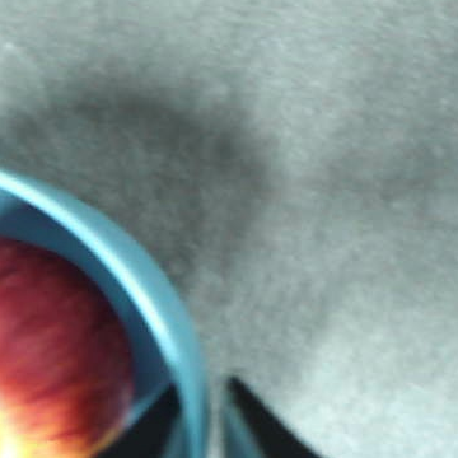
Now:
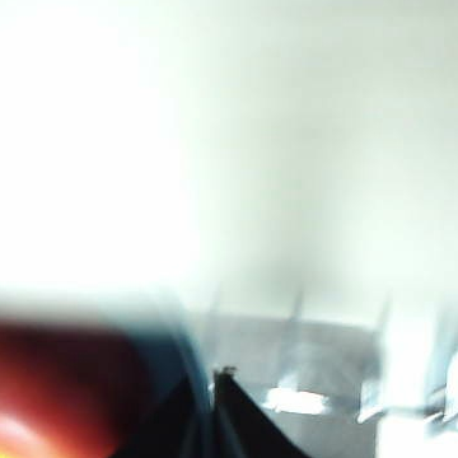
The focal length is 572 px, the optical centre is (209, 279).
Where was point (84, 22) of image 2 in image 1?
out of view
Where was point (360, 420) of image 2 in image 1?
out of view
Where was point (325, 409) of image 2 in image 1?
out of view
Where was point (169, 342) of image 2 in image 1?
moved
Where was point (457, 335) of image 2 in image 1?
out of view
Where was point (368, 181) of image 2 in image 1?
out of view
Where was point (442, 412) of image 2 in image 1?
out of view
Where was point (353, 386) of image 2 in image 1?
out of view
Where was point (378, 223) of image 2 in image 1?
out of view
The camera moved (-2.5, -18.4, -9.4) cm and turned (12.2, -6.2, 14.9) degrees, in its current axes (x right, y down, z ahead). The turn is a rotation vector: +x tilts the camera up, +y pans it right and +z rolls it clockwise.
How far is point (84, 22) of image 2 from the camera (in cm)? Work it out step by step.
Match in image 1: out of view, so can't triangulate
Depth by eye ≈ 24.9 cm
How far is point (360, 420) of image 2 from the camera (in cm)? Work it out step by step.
Match in image 1: out of view, so can't triangulate
Depth by eye ≈ 23.2 cm
